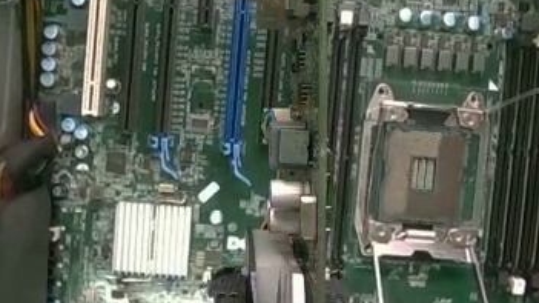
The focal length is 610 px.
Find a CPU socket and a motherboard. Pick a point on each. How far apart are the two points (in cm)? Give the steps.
CPU socket: at (423, 153), depth ≈ 35.8 cm
Motherboard: at (430, 60), depth ≈ 35.3 cm
Gap across the image ≈ 5.4 cm
Depth gap = 35.8 − 35.3 = 0.5 cm
Total distance = √(gap across the image² + depth gap²) = √(5.4² + 0.5²) = 5.4 cm
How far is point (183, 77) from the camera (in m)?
0.355
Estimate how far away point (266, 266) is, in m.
0.136
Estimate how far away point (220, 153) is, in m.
0.357
